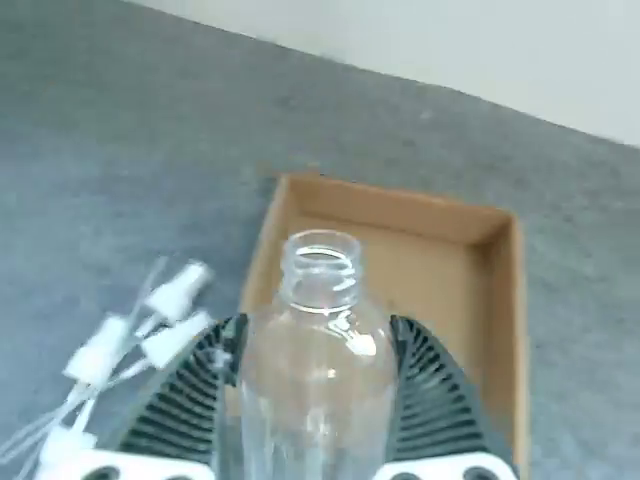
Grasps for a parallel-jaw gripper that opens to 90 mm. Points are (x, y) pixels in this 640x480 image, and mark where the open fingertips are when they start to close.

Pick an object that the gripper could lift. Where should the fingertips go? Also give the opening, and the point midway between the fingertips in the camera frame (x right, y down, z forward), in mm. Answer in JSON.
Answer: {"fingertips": [[65, 348], [140, 374]], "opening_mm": 51, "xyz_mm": [-135, 71, 268]}

